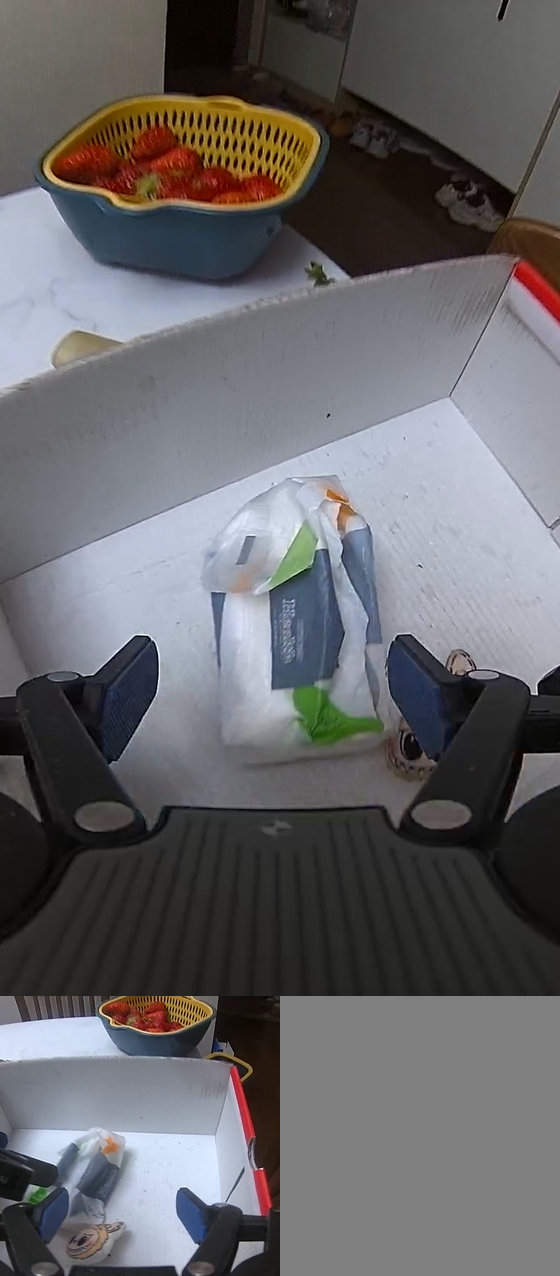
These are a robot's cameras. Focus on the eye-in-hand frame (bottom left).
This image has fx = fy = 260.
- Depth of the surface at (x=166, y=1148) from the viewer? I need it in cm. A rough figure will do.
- 32 centimetres
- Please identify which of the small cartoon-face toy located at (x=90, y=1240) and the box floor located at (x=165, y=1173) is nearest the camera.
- The small cartoon-face toy
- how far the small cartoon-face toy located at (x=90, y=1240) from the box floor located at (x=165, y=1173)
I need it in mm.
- 122 millimetres
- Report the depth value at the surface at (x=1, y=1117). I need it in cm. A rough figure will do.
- 31 centimetres
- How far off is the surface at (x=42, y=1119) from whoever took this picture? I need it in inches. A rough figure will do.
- 13 inches
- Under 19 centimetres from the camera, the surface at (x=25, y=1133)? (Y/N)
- N
